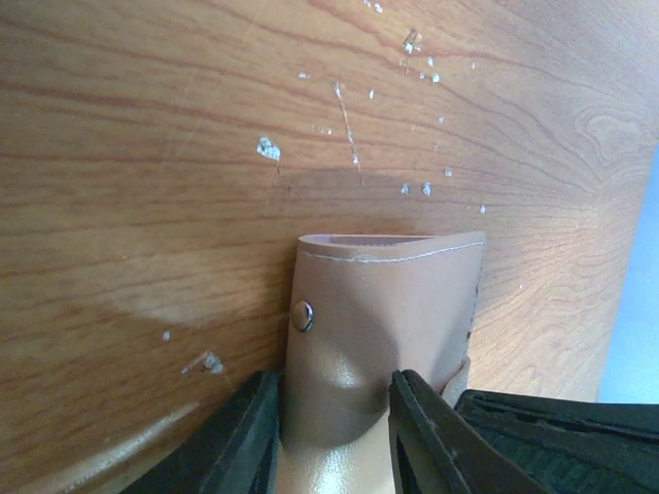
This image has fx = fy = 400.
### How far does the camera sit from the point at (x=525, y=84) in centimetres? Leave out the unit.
16.9

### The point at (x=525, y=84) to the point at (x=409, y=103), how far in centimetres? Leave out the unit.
8.6

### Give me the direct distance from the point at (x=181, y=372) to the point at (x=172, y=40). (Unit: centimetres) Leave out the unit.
6.1

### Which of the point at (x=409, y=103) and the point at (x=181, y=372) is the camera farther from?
point at (x=409, y=103)

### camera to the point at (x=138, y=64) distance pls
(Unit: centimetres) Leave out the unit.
6.4

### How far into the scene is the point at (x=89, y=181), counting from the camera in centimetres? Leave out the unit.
6.2

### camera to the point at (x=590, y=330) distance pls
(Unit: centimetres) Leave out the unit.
39.3

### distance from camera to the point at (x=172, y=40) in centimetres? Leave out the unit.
6.7

